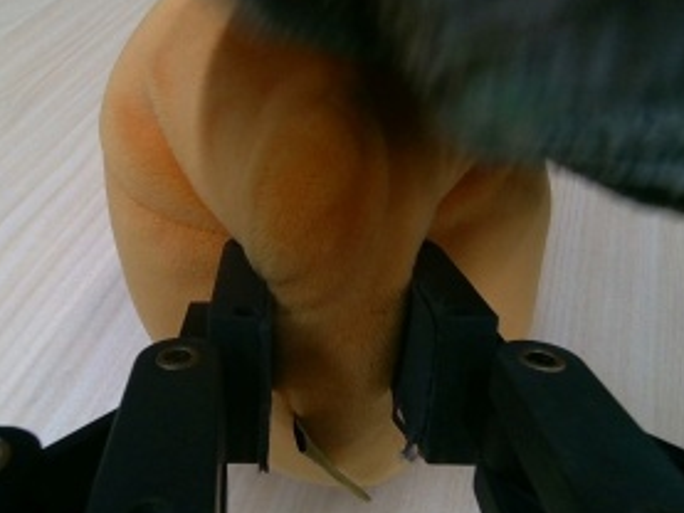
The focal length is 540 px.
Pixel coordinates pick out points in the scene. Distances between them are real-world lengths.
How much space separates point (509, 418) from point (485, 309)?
0.017 meters

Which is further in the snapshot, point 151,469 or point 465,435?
point 465,435

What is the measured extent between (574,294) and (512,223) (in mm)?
105

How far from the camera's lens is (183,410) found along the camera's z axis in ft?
0.197

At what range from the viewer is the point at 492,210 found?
0.117m

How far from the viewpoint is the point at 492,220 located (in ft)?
0.391

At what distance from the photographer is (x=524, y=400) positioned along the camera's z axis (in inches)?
2.61

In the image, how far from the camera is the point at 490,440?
7.8 cm

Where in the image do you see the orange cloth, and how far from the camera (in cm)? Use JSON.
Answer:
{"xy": [302, 186], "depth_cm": 7.5}

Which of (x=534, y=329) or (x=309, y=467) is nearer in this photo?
(x=309, y=467)

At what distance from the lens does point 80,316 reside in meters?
0.194

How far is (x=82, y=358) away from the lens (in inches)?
7.25

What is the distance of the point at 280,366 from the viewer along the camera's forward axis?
9.0 cm

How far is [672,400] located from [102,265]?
0.694 feet

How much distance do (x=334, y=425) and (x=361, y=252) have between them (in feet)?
0.108

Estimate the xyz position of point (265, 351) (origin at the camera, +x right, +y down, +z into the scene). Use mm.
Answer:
(-11, 14, 77)

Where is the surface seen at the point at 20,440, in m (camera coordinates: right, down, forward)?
(-0.037, 0.021, 0.058)

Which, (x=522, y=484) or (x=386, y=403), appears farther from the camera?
(x=386, y=403)
